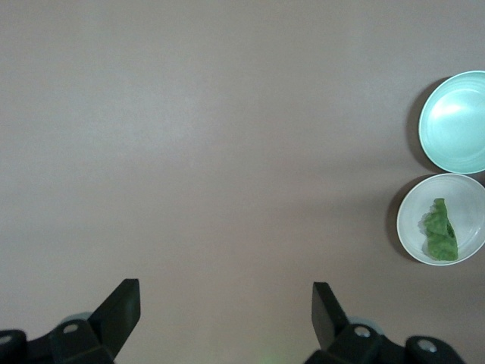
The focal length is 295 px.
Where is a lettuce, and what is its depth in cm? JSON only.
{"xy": [440, 231], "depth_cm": 60.0}
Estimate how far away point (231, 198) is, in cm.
62.8
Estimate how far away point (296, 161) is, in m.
0.613
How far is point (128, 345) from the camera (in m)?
0.689
